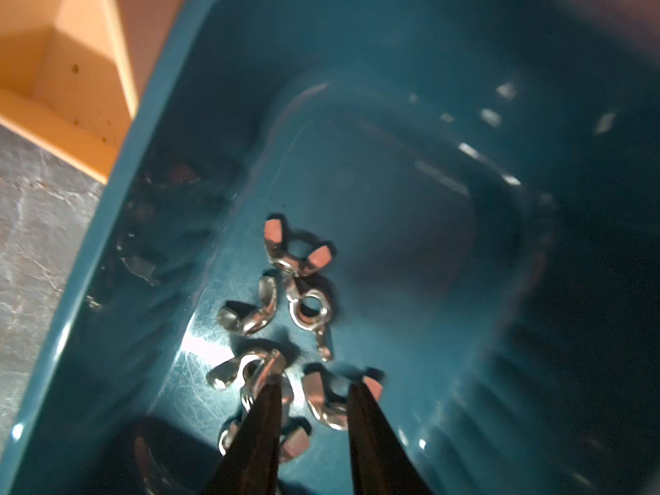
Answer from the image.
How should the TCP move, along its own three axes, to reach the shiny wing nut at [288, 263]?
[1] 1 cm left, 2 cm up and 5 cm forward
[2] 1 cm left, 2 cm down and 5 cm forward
1

